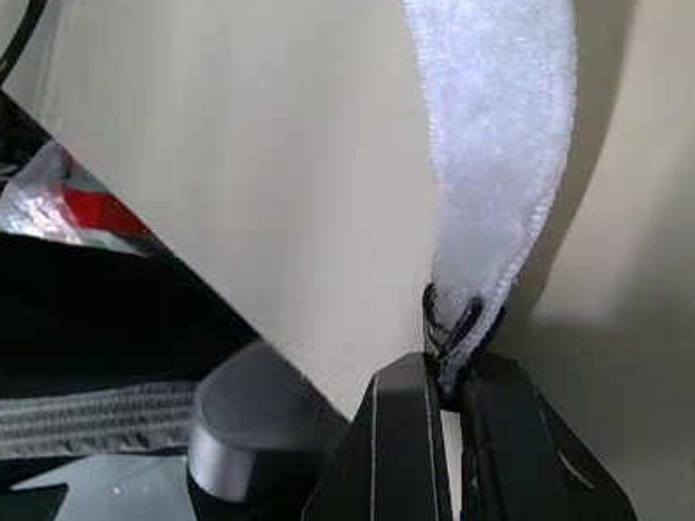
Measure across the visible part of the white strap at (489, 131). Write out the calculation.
True span ≈ 1.8 cm
Opposite edges: (431, 138), (570, 123)
Span in the image = sqrt((570 - 431)^2 + (138 - 123)^2) = 140 px
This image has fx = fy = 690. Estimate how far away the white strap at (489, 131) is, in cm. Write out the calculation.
Depth = focal length * true span / span in the image = 690 * 1.8 / 140 = 8.9 cm
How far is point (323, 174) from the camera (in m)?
0.126
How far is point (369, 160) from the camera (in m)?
0.112
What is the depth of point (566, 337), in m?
0.093
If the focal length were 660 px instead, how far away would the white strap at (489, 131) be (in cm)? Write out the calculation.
Depth = focal length * true span / span in the image = 660 * 1.8 / 140 = 8.5 cm
